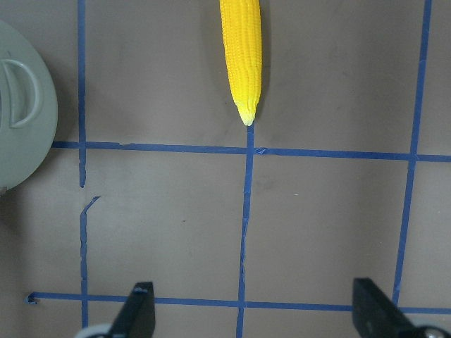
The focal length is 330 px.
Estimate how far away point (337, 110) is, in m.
0.465
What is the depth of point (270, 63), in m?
0.457
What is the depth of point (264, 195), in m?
0.482
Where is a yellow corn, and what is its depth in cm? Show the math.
Position in the image: (240, 14)
Endpoints: (226, 63), (260, 61)
Size in the image = sqrt((260 - 226)**2 + (63 - 61)**2) = 34 px
Real size ~ 4.5 cm
Depth = focal length * real size / size in the image = 330 * 4.5 / 34 = 43.7 cm
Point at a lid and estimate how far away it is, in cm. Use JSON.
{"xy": [29, 107], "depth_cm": 36.7}
